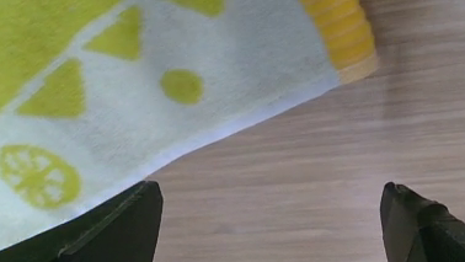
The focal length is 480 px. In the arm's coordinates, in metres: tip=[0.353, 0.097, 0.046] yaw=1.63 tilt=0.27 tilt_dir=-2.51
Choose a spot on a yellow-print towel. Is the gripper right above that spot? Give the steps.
Yellow-print towel: pixel (105, 5)
Where the gripper would land: (283, 132)
Offset right in the image ≈ -0.057 m
Offset up in the image ≈ 0.045 m
Image right, in the arm's axes = (cos(yaw), sin(yaw)) = (cos(1.63), sin(1.63)) = (-0.059, 0.998)
Image up, in the arm's axes = (-sin(yaw), cos(yaw)) = (-0.998, -0.059)
Move = offset right × image right + offset up × image up = -0.057 × (-0.059, 0.998) + 0.045 × (-0.998, -0.059) = (-0.042, -0.060) m
New position = tip + move = (0.353, 0.097) + (-0.042, -0.060) = (0.311, 0.037) m
Distance to move = √((-0.042)² + (-0.060)²) = 0.073 m
Lined up (within 0.02 m)? 0.073 ≥ 0.02, so no
